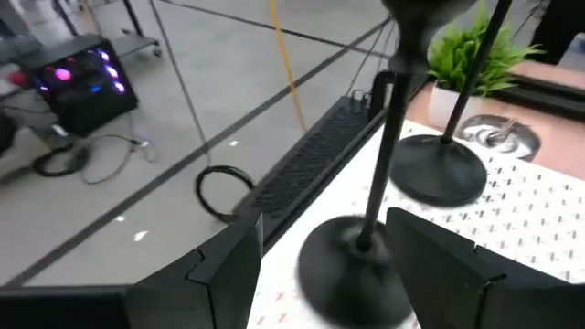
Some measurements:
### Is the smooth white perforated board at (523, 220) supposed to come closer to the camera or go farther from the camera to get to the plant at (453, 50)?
farther

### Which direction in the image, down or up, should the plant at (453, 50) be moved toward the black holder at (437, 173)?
down

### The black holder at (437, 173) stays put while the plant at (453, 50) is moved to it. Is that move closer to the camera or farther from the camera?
closer

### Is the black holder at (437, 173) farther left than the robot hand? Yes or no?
no

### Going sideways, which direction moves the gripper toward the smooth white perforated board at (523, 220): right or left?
right

